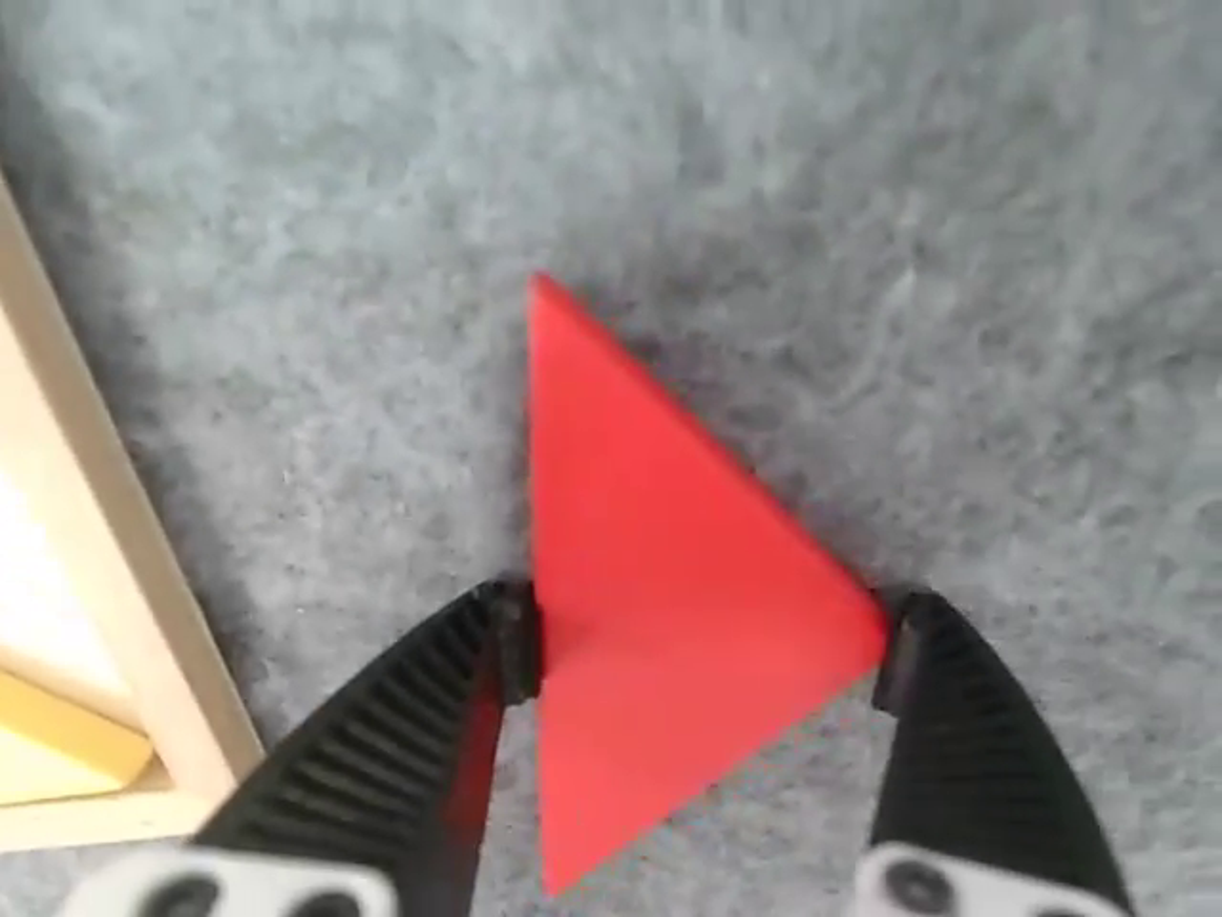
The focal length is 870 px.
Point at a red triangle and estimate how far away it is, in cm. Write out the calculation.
Location: (701, 625)
Opposite edges: (537, 585), (848, 576)
Span in the image = √((848 − 537)² + (585 − 576)²) = 311 px
Actual span ≈ 4.0 cm
Distance from the camera = focal length × actual span / span in the image = 870 × 4.0 / 311 = 11.2 cm
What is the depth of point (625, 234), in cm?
9.9
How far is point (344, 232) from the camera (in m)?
0.101
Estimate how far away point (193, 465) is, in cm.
11.6
